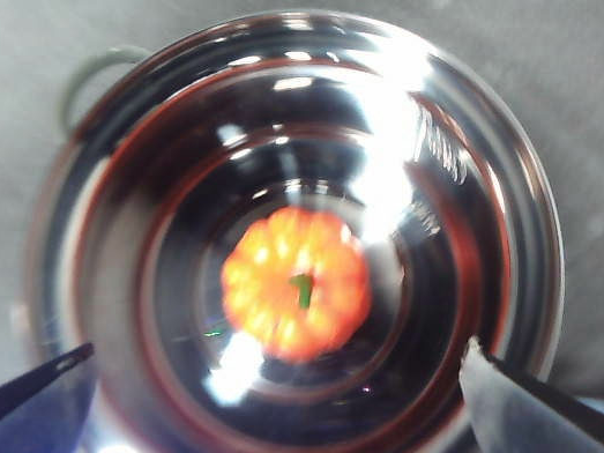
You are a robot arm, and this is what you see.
Does the open pot at pixel (296, 272) lie closer than 90 mm to the tips of the claw? Reply YES or NO.
NO
